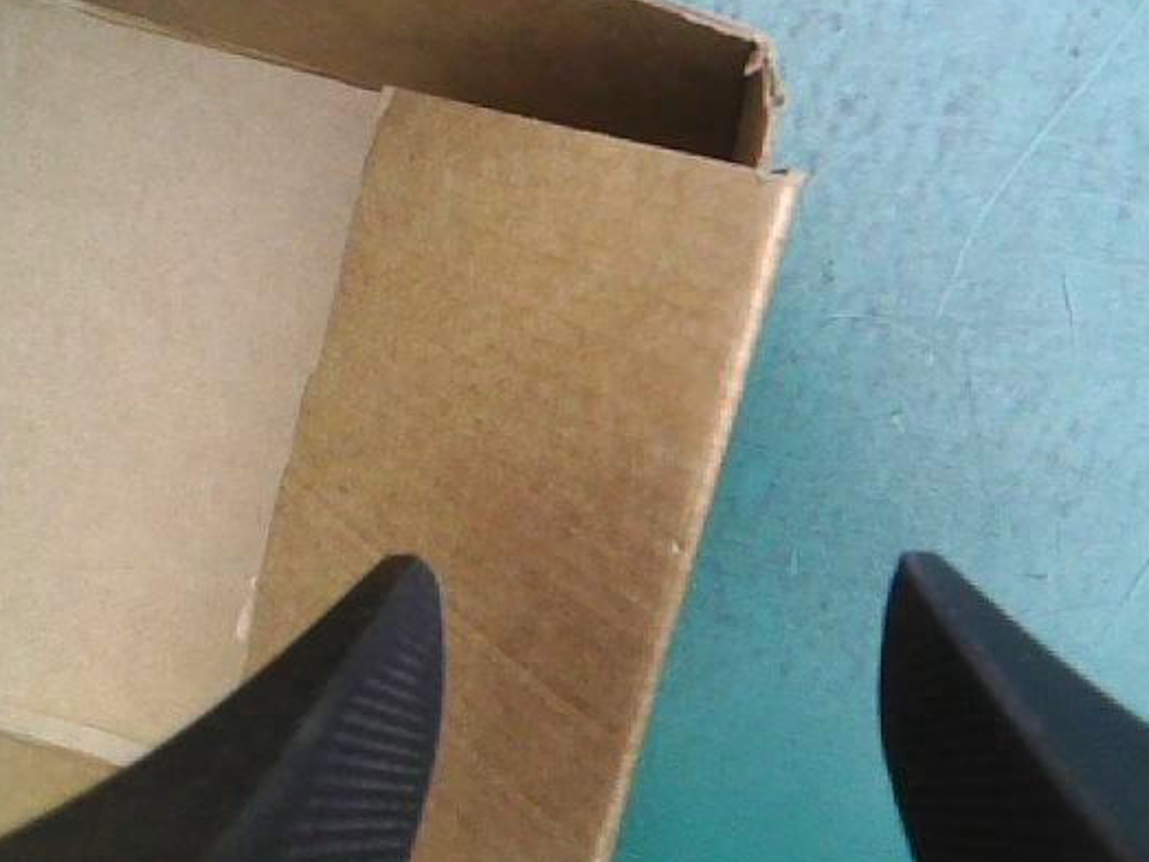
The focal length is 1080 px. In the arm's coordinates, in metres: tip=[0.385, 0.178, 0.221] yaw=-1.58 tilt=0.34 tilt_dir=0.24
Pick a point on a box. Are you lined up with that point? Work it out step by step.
Box: at (207, 242)
Spot straight below the gripper: (694, 462)
Error right in the picture ≈ -0.117 m
Error up in the picture ≈ 0.050 m
Picture right, in the arm's axes = (cos(yaw), sin(yaw)) = (cos(-1.58), sin(-1.58)) = (-0.009, -1.000)
Picture up, in the arm's axes = (-sin(yaw), cos(yaw)) = (1.000, -0.009)
Move = error right × picture right + error up × picture up = -0.117 × (-0.009, -1.000) + 0.050 × (1.000, -0.009) = (0.051, 0.117) m
Goal = tip + move = (0.385, 0.178) + (0.051, 0.117) = (0.436, 0.295) m
Distance to move = √(0.051² + 0.117²) = 0.128 m
Lined up (within 0.02 m)? 0.128 ≥ 0.02, so no
